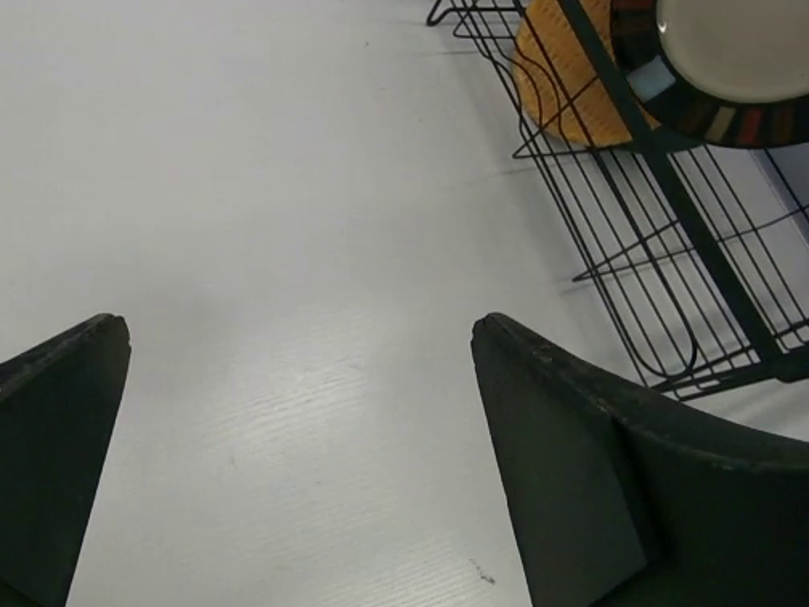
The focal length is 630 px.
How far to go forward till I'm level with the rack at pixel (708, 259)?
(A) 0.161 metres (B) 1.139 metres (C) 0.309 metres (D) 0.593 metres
(A) 0.161 metres

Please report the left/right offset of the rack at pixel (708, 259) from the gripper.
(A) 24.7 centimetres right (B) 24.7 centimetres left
(A) 24.7 centimetres right

